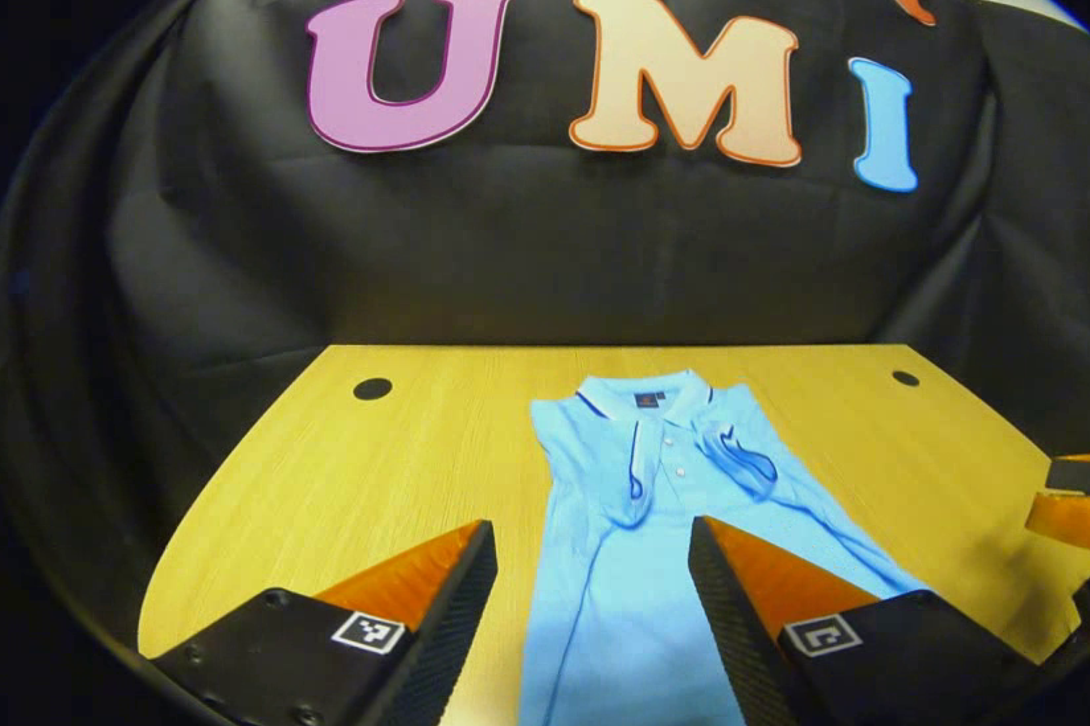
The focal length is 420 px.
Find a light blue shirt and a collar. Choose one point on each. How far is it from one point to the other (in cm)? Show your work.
Light blue shirt: at (662, 447), depth ≈ 41.1 cm
Collar: at (603, 394), depth ≈ 51.9 cm
Offset across the image ≈ 7.6 cm
Depth offset = 51.9 − 41.1 = 10.8 cm
Straight-line distance = √(offset across the image² + depth offset²) = √(7.6² + 10.8²) = 13.2 cm
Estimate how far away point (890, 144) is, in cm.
48.5
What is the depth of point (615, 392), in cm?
53.0
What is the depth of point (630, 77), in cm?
41.5
